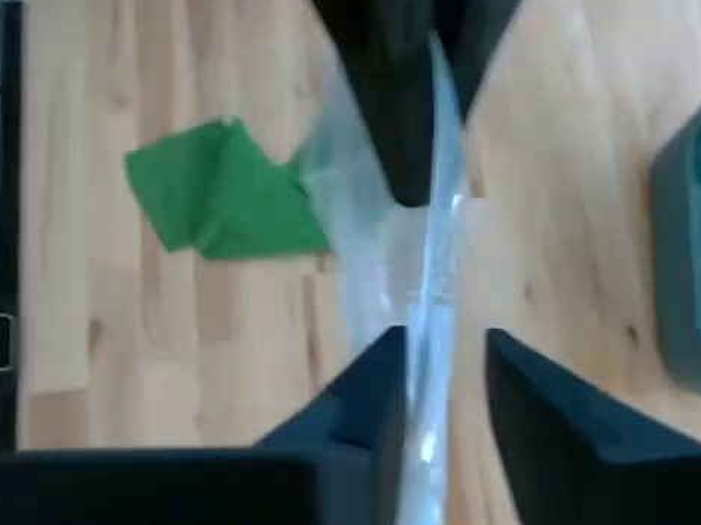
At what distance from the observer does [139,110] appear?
1.494 feet

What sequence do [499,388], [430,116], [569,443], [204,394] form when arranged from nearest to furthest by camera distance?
1. [569,443]
2. [499,388]
3. [430,116]
4. [204,394]

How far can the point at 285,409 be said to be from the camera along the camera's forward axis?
40.0 centimetres

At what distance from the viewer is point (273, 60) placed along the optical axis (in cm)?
46.4

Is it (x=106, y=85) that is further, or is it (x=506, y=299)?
(x=106, y=85)

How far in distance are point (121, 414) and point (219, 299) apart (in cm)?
11.7

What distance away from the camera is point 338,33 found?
0.12 m

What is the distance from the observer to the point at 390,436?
0.240 feet

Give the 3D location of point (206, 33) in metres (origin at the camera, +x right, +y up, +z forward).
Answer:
(-0.135, 0.217, 0.470)

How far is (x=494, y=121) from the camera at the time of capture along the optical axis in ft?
1.46

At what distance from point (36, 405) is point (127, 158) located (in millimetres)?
215

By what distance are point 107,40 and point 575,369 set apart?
520mm

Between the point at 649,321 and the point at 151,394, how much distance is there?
17.03 inches

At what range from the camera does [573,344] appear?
1.321 feet

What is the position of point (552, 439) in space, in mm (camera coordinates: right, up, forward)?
(28, -25, 64)

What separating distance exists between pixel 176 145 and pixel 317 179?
13.0 cm

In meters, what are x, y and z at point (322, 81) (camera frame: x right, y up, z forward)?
(-0.025, 0.171, 0.458)

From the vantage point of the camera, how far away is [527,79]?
0.45 metres

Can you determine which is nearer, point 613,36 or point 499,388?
point 499,388

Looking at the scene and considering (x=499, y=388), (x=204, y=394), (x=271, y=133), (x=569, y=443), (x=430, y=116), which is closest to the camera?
(x=569, y=443)

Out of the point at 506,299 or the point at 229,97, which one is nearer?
the point at 506,299

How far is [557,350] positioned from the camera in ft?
1.32

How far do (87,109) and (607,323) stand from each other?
1.658 feet
